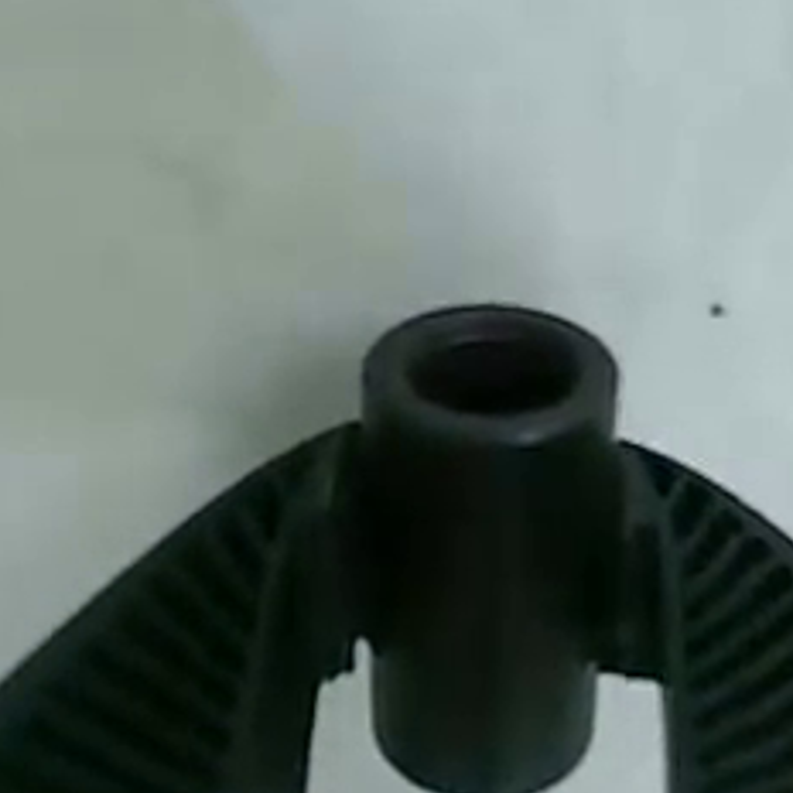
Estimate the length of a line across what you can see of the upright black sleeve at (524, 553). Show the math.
Actual size ≈ 2.4 cm
Opposite edges: (336, 553), (630, 553)
Size in pixels = 630 − 336 = 294 px
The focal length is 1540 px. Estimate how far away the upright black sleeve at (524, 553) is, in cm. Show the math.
Distance = focal length × actual size / size in pixels = 1540 × 2.4 / 294 = 12.6 cm
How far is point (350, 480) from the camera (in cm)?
12.6
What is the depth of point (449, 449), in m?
0.115
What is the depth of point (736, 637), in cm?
10.7
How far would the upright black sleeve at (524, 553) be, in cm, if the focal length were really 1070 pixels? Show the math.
Distance = focal length × actual size / size in pixels = 1070 × 2.4 / 294 = 8.7 cm
